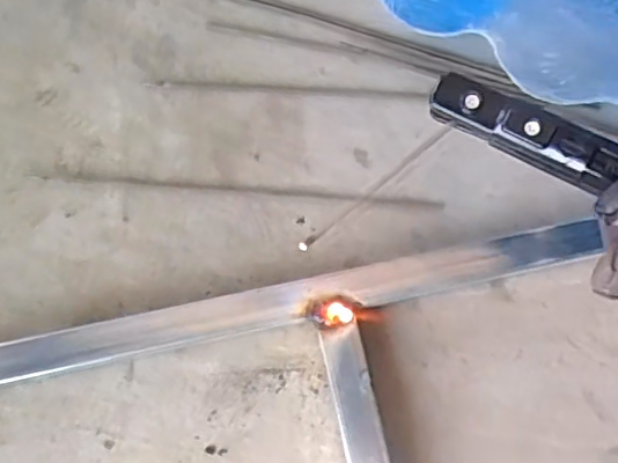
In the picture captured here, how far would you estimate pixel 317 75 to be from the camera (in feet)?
1.586

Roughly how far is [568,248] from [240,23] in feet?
0.937

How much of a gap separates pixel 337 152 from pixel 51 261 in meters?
0.215

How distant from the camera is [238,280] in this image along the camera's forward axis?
0.448 metres

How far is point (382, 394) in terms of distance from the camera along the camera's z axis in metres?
0.429

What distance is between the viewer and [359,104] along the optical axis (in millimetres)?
478

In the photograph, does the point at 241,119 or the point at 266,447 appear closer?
the point at 266,447

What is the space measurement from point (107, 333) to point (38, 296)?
2.77 inches

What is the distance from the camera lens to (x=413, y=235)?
0.455 m

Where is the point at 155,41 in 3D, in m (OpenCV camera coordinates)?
(-0.116, -0.144, 0.494)

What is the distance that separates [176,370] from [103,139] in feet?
0.576

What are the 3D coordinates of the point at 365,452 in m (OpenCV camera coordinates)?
(0.034, 0.132, 0.391)

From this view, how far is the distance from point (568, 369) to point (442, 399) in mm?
85

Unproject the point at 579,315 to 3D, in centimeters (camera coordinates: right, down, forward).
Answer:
(18.2, 5.6, 44.0)

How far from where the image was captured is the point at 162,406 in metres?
0.428

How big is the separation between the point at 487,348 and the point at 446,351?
0.028 metres

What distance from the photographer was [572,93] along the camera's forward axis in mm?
453

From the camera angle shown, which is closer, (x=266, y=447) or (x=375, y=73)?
(x=266, y=447)

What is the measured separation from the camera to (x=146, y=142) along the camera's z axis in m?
0.473

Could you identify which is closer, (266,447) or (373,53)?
(266,447)

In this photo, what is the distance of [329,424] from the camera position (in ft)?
1.388
